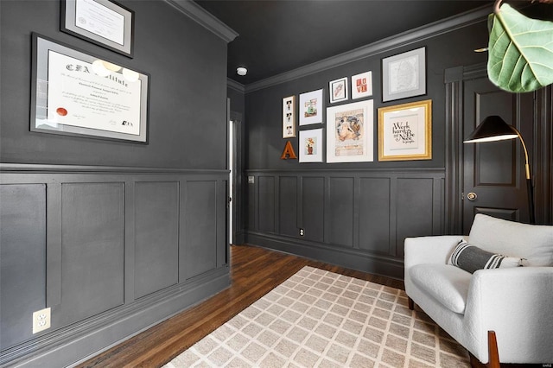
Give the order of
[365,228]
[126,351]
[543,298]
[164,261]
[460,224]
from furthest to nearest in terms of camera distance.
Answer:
1. [365,228]
2. [460,224]
3. [164,261]
4. [126,351]
5. [543,298]

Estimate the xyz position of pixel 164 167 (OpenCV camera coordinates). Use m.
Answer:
(-0.97, -0.15, 2.07)

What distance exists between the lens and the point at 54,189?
1.46 m

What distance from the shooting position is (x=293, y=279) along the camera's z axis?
9.29 ft

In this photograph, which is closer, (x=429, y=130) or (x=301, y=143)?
(x=429, y=130)

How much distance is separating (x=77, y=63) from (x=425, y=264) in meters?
2.89

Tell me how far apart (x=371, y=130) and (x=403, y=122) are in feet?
1.22

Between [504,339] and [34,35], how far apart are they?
3.16 m

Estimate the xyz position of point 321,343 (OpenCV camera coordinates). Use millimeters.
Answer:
(327, 1149, 1724)

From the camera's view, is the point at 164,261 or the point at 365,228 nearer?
the point at 164,261

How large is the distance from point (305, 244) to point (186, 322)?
6.67 feet

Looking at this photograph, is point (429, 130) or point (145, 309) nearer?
point (145, 309)

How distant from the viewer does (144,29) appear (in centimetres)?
191

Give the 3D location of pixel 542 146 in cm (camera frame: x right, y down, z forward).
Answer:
(235, -33, 211)

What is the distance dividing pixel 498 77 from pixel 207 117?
2.32 m

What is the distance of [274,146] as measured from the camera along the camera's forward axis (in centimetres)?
401

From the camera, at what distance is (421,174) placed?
8.97 ft

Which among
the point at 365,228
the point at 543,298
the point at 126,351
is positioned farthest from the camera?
the point at 365,228

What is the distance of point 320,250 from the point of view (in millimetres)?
3479

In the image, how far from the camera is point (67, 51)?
1.49 metres

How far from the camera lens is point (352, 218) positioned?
3221mm

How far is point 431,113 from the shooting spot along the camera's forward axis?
8.76ft

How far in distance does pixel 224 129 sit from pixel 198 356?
206 cm
